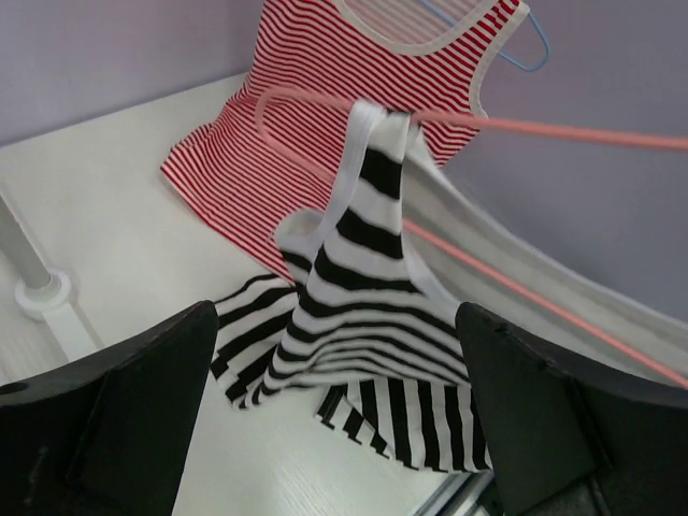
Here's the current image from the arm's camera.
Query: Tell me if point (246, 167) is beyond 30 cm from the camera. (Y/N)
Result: Y
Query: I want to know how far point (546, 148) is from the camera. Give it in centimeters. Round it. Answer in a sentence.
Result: The camera is separated from point (546, 148) by 65 cm.
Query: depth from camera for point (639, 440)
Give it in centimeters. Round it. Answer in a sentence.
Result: The depth of point (639, 440) is 6 cm.
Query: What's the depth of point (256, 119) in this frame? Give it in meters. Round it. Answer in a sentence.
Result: Point (256, 119) has a depth from the camera of 0.66 m.
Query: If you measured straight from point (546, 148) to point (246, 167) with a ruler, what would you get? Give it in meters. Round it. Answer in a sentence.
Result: Point (546, 148) and point (246, 167) sit about 0.47 m from each other.
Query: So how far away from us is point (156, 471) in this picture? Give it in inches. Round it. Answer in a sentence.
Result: Seen from the camera, point (156, 471) lies at a depth of 4 in.
